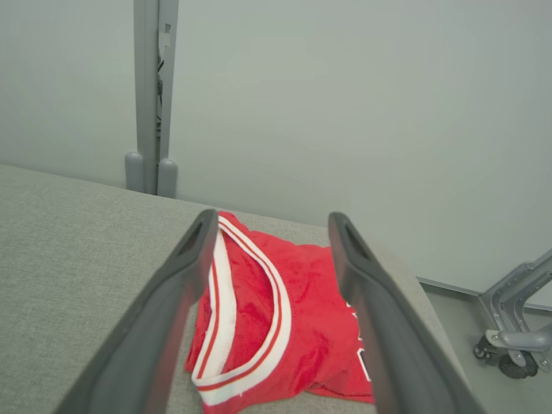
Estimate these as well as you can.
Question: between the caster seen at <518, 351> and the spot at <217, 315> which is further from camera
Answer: The caster seen at <518, 351>.

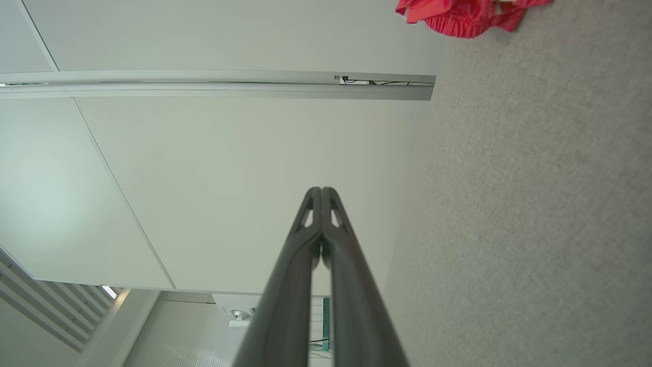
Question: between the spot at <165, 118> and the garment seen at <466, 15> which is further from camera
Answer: The spot at <165, 118>.

